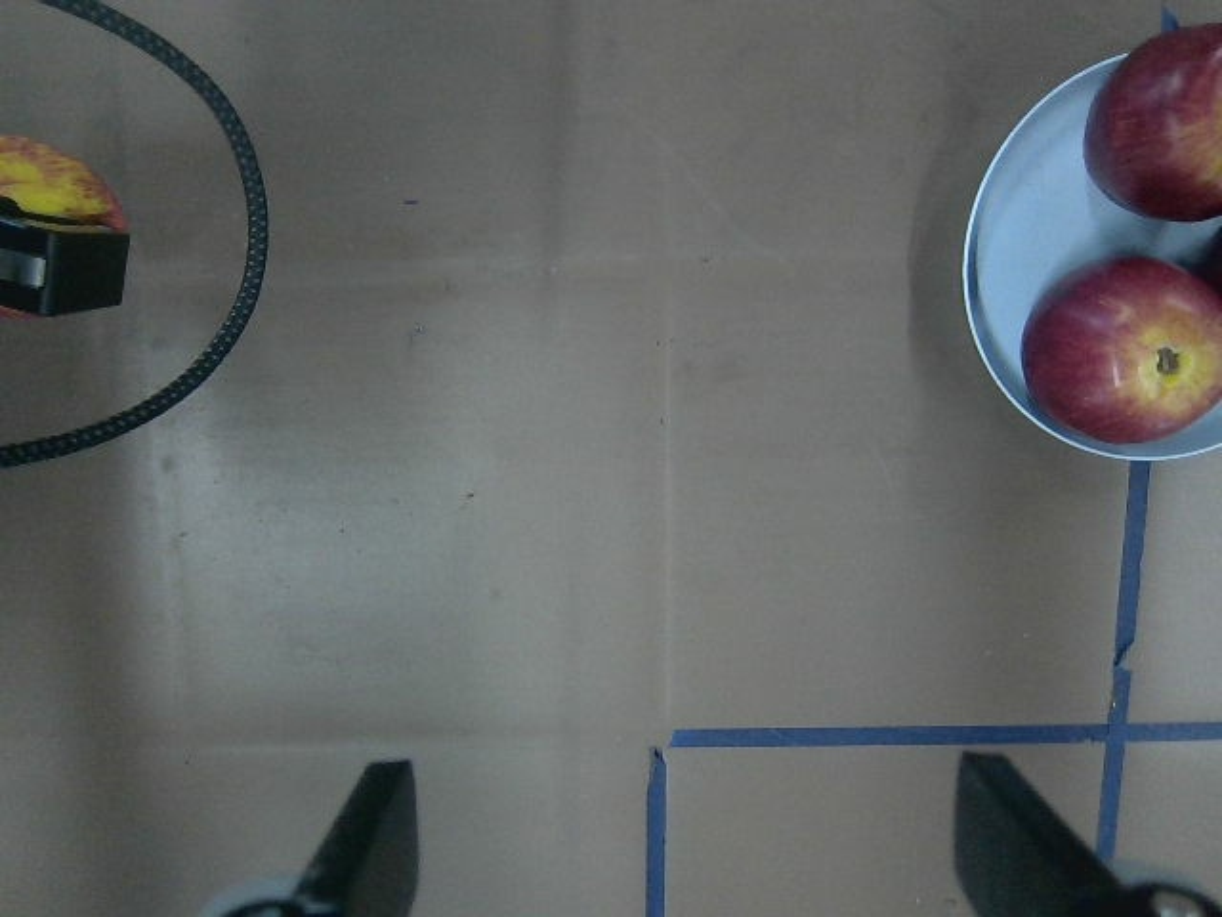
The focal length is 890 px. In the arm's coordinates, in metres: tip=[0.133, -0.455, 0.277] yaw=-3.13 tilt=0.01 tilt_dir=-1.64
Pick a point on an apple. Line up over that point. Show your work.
Apple: pixel (1121, 342)
Going straight down, the gripper lands at: (644, 526)
Gap right in the picture: about 0.192 m
Gap up in the picture: about 0.082 m
Picture right, in the arm's axes = (cos(yaw), sin(yaw)) = (cos(-3.13), sin(-3.13)) = (-1.000, -0.012)
Picture up, in the arm's axes = (-sin(yaw), cos(yaw)) = (0.012, -1.000)
Move = gap right * picture right + gap up * picture up = 0.192 * (-1.000, -0.012) + 0.082 * (0.012, -1.000) = (-0.191, -0.084) m
Target = tip + move = (0.133, -0.455) + (-0.191, -0.084) = (-0.058, -0.539) m
Distance to move = sqrt((-0.191)^2 + (-0.084)^2) = 0.209 m
Lined up to begin with (within 0.02 m)? 0.209 >= 0.02, so no
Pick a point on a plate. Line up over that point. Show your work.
Plate: pixel (1041, 220)
Going straight down, the gripper lands at: (644, 526)
Gap right in the picture: about 0.187 m
Gap up in the picture: about 0.140 m
Picture right, in the arm's axes = (cos(yaw), sin(yaw)) = (cos(-3.13), sin(-3.13)) = (-1.000, -0.012)
Picture up, in the arm's axes = (-sin(yaw), cos(yaw)) = (0.012, -1.000)
Move = gap right * picture right + gap up * picture up = 0.187 * (-1.000, -0.012) + 0.140 * (0.012, -1.000) = (-0.185, -0.142) m
Target = tip + move = (0.133, -0.455) + (-0.185, -0.142) = (-0.052, -0.597) m
Distance to move = sqrt((-0.185)^2 + (-0.142)^2) = 0.233 m
Lined up to begin with (within 0.02 m)? 0.233 >= 0.02, so no
